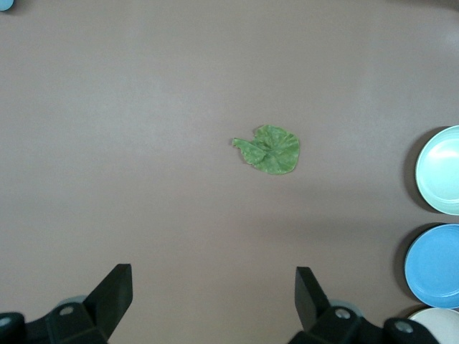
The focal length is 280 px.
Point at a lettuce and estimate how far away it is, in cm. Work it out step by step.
Location: (272, 149)
Endpoints: (233, 138), (298, 157)
Size in the image = √((298 - 233)² + (157 - 138)²) = 68 px
Real size ≈ 15.0 cm
Distance = focal length · real size / size in the image = 280 · 15.0 / 68 = 61.8 cm
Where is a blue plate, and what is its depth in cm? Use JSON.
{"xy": [434, 265], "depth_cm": 63.5}
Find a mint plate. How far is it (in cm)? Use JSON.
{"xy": [442, 170], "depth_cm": 61.0}
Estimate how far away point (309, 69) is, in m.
0.599
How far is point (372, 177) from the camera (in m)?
0.621
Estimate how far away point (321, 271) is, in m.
0.643
